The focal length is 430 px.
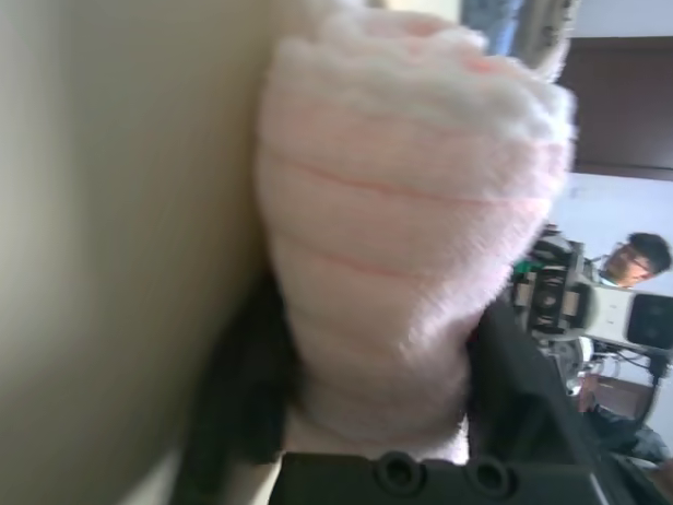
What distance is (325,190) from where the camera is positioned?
3.14 inches

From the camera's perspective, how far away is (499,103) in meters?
0.07

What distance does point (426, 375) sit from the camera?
3.51 inches

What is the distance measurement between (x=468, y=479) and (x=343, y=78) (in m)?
0.07

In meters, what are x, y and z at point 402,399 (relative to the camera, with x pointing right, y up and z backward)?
(0.014, -0.032, -0.093)

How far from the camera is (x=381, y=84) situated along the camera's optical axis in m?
0.07

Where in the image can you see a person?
(644, 255)

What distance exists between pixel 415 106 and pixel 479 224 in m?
0.02

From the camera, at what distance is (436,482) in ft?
0.20

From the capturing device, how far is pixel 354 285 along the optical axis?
84mm

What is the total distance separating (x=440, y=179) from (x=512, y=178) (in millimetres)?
13

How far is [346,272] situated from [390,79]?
36 mm

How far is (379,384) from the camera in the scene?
91mm

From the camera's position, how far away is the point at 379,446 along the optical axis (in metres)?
0.10

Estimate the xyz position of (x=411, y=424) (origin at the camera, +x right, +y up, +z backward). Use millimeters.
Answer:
(17, -38, -95)
